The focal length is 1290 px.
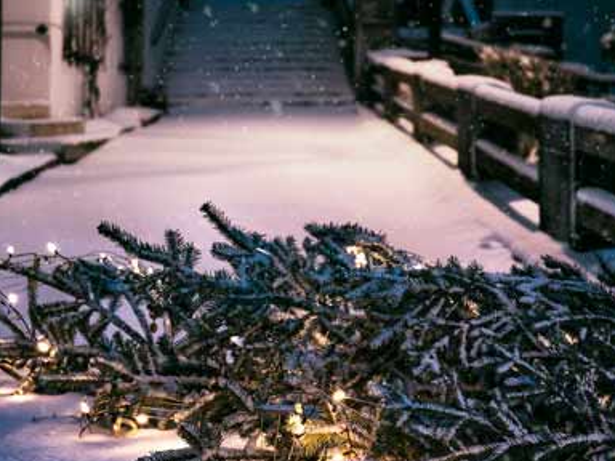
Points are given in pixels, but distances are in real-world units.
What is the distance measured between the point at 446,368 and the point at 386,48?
684 inches

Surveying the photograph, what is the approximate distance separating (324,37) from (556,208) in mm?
16537

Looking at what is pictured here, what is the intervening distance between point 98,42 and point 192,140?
3091 mm

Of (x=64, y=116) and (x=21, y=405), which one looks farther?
(x=64, y=116)

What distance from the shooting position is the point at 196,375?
13.9 feet

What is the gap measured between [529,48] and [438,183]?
8104mm

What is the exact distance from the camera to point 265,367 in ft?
13.5

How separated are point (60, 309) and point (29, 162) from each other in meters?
8.78

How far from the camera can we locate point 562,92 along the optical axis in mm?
14148

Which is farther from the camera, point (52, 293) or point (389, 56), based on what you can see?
point (389, 56)

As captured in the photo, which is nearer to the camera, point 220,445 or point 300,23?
point 220,445

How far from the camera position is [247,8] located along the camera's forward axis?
26410mm

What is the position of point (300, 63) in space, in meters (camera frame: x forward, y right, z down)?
(23.02, -0.13, -2.98)

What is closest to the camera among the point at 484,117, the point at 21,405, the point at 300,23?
the point at 21,405

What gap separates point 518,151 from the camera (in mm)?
12373

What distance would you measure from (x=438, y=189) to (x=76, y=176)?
3620 millimetres

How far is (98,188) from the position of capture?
11.5 metres

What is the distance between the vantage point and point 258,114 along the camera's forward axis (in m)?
19.6

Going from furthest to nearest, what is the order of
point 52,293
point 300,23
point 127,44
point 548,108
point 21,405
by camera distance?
point 300,23, point 127,44, point 548,108, point 52,293, point 21,405

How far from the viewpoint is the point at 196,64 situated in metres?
23.2

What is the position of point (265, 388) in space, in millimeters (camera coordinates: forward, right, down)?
(4037, -134, 497)

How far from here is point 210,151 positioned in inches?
575

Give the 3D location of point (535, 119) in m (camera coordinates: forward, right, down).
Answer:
(8.85, 1.54, -0.75)
